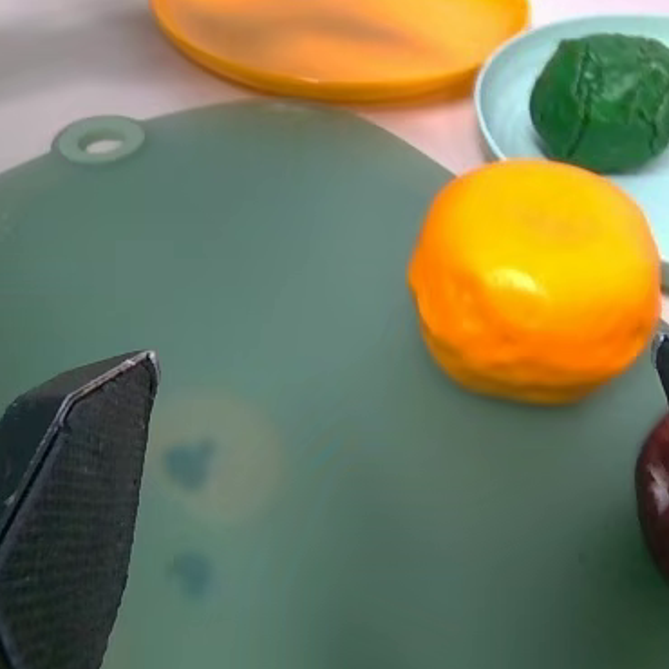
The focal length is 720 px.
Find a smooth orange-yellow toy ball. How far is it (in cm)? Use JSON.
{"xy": [534, 273], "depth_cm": 18.2}
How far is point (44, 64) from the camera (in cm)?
34.7
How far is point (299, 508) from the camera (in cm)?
18.9
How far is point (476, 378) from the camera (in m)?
0.195
